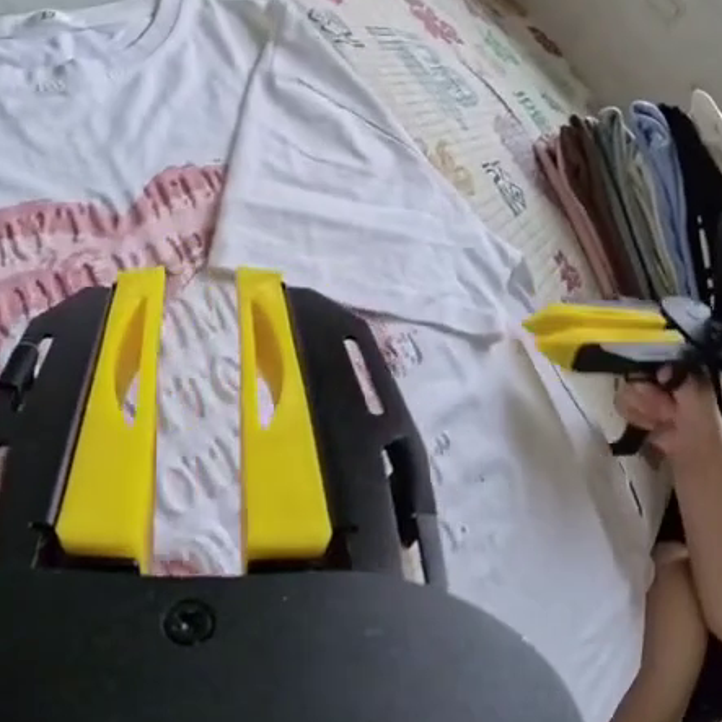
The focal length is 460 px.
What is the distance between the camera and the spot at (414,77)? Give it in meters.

The depth is 0.574 m.

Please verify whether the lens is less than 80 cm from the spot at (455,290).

Yep

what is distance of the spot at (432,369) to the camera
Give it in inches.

It's 14.0 in away.

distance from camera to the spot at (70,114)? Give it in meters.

Somewhere near 0.234 m.

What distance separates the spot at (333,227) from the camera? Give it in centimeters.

It's 34.0 cm away.

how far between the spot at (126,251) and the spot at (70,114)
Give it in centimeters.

approx 11.8 cm

